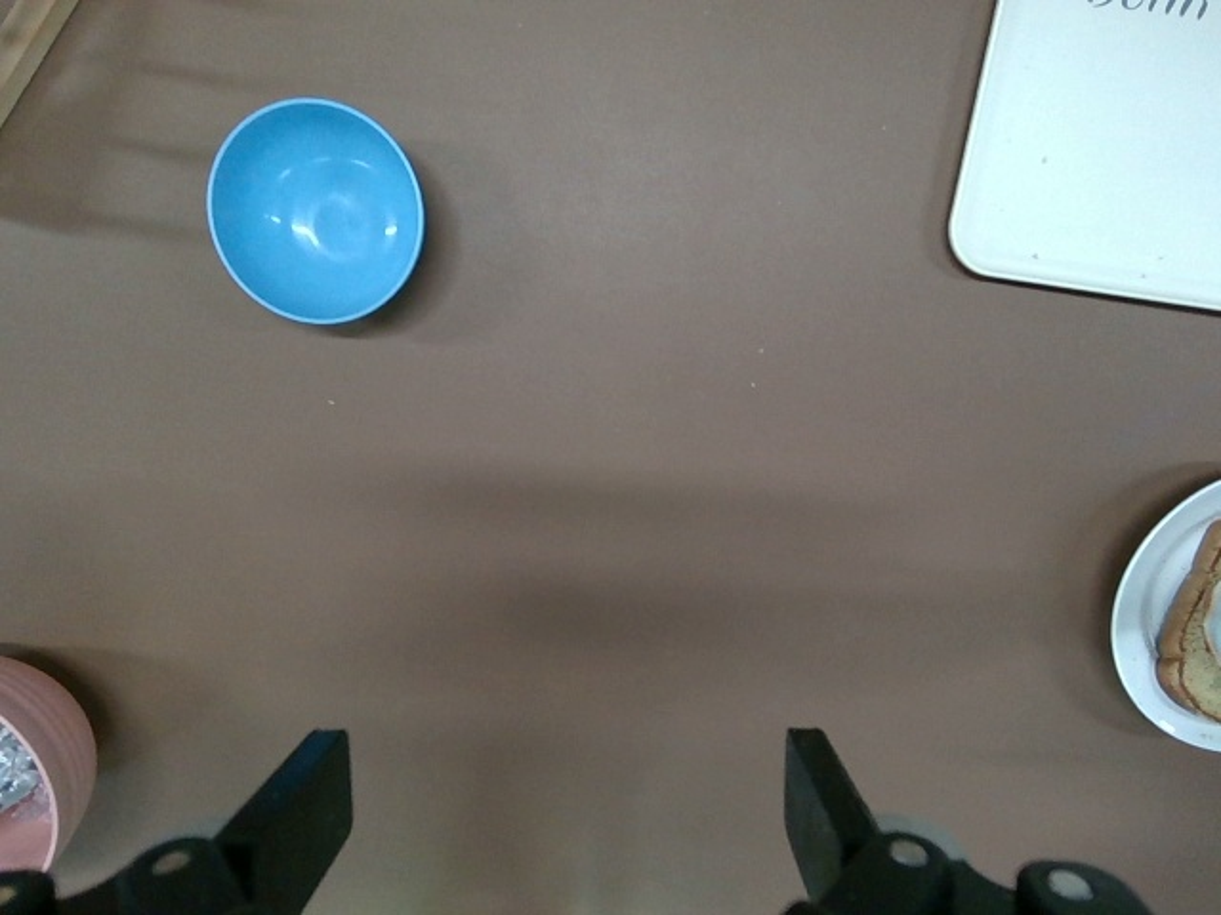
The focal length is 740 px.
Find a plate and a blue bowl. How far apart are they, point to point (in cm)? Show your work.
Plate: at (1158, 563), depth: about 53.6 cm
Blue bowl: at (315, 204), depth: about 49.2 cm
Difference in the image plane: about 64.7 cm
Depth difference = 53.6 - 49.2 = 4.4 cm
Distance = sqrt(difference in the image plane^2 + depth difference^2) = sqrt(64.7^2 + 4.4^2) = 64.8 cm
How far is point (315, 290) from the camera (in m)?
0.495
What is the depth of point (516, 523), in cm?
54.6
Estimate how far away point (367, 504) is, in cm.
54.4
